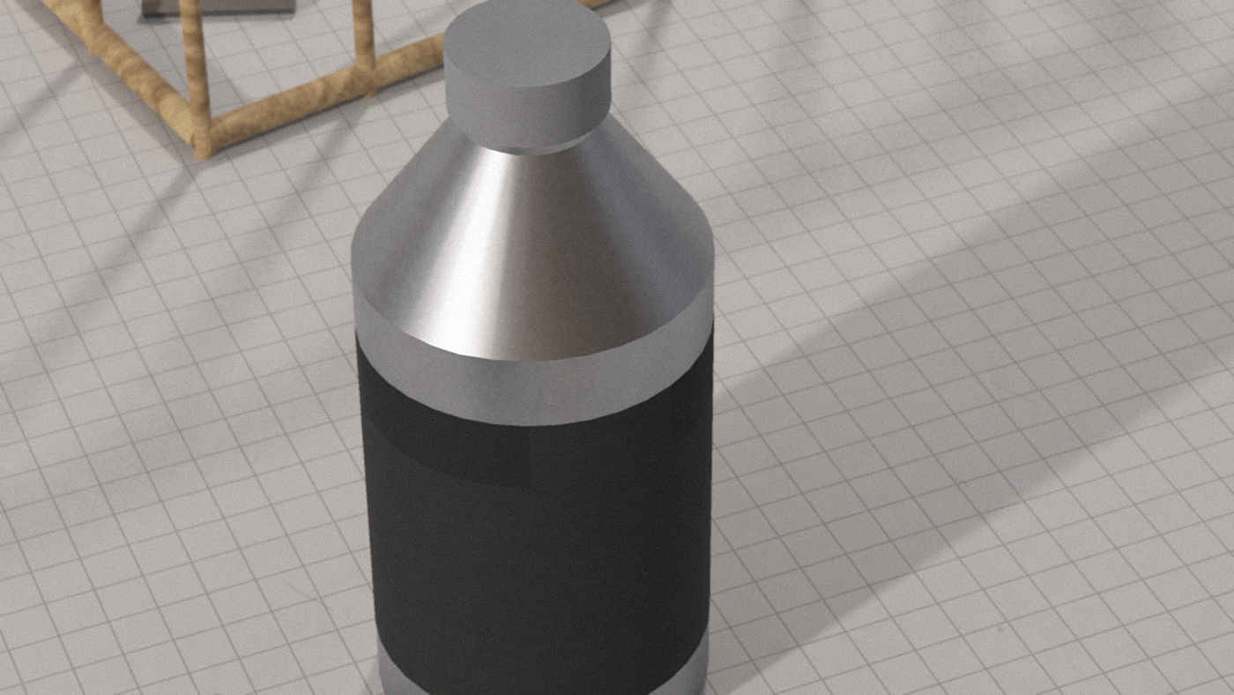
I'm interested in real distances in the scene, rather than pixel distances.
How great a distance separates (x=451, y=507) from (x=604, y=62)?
9.1cm

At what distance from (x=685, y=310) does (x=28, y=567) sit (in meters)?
0.180

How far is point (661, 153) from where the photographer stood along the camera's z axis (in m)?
0.832

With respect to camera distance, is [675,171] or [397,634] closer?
[397,634]

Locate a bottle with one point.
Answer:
[536, 383]

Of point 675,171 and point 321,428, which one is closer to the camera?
point 321,428

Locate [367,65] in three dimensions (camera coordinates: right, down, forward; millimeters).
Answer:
(-63, -71, 846)

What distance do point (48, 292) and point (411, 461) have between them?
0.193 meters

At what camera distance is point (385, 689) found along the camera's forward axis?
68.1cm

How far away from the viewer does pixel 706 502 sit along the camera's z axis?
2.144 ft

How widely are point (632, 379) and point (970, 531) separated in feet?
0.453

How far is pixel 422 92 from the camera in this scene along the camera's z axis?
854mm

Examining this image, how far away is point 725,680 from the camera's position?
68.6 centimetres

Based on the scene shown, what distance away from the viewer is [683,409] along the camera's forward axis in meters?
0.625

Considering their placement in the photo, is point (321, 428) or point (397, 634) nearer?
point (397, 634)

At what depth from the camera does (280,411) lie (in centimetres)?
75.4

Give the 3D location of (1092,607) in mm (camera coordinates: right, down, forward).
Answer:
(100, 54, 702)

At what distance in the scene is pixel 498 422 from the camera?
60.9 cm
